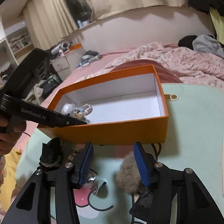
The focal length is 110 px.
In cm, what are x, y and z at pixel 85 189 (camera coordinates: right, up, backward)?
(-4.3, -12.3, -13.2)

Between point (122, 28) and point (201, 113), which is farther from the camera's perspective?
point (122, 28)

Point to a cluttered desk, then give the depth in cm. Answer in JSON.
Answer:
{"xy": [61, 58], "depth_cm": 125.9}

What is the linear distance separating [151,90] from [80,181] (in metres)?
0.219

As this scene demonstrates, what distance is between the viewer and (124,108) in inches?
8.74

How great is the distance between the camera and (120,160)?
152 mm

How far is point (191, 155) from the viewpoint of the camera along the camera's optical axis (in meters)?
0.113

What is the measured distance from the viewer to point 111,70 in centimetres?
36.8

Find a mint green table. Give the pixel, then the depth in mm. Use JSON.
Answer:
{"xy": [199, 131], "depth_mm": 130}

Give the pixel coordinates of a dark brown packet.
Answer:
(72,155)

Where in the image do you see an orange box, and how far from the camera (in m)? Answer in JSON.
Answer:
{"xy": [113, 133], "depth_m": 0.139}

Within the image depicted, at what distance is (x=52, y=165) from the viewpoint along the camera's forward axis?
15.2cm

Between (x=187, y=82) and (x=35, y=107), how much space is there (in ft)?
2.044

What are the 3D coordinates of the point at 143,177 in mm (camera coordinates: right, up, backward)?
(25, -53, -71)

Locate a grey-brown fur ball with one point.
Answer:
[129,174]

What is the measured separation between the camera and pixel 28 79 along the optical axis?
0.345ft

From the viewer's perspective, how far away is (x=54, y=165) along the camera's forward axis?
0.507 ft

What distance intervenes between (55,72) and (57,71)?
0.678ft

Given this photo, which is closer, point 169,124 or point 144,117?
point 169,124

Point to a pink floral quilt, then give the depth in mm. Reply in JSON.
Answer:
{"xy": [190, 60], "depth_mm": 586}

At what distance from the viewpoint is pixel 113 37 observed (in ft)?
3.855

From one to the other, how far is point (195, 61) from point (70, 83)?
46.38 inches

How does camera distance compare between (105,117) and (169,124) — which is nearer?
(169,124)
